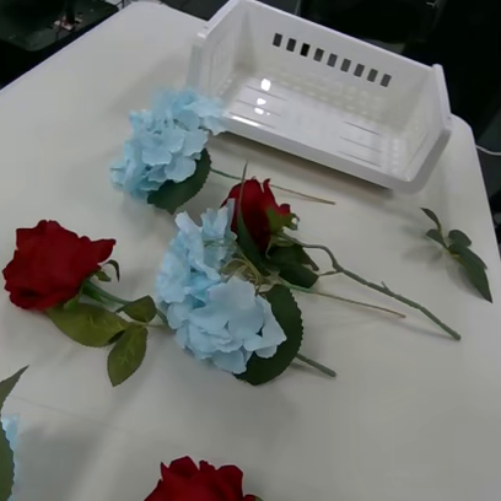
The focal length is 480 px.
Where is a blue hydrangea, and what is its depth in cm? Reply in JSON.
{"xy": [173, 139], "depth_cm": 52.4}
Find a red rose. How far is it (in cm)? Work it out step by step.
Pixel: (47, 264)
Edge pixels: (42, 310), (67, 230)
Apparent size = √((67 - 42)² + (310 - 230)²) = 84 px
Physical size ≈ 7.1 cm
Depth = focal length × physical size / apparent size = 480 × 7.1 / 84 = 40.6 cm
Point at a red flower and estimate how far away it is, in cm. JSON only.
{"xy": [257, 204], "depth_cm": 51.1}
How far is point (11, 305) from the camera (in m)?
0.424
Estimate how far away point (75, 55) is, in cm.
73.6
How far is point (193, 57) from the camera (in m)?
0.641
